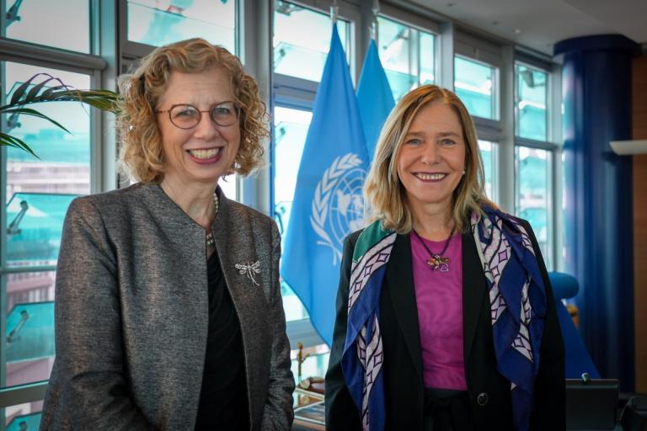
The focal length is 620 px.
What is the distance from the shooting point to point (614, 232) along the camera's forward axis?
232 inches

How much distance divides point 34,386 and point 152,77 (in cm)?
198

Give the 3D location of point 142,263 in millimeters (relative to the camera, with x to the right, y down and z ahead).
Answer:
(-377, 101, 1301)

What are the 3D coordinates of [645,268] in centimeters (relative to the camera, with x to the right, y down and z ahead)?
(307, 50, 594)

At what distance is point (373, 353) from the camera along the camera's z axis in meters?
1.66

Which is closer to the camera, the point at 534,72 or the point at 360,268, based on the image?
the point at 360,268

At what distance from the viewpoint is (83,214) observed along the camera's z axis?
126cm

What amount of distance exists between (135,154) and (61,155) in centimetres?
177

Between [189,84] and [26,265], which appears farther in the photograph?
[26,265]

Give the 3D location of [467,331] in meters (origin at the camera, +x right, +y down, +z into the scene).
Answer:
(0.37, 0.30, 1.62)

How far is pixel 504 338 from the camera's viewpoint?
161cm

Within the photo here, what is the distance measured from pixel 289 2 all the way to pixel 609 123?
3487 millimetres

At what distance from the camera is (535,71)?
675cm

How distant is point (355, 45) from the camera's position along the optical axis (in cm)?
445

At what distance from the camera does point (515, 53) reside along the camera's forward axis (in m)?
6.15

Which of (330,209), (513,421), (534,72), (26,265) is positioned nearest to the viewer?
(513,421)

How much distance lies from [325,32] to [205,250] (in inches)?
127

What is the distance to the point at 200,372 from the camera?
1.29 metres

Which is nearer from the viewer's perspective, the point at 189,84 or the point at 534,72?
the point at 189,84

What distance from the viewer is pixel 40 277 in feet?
9.45

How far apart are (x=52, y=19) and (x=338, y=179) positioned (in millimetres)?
1623

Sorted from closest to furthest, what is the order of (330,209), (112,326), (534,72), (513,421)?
1. (112,326)
2. (513,421)
3. (330,209)
4. (534,72)

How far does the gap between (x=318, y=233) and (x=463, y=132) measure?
171 cm
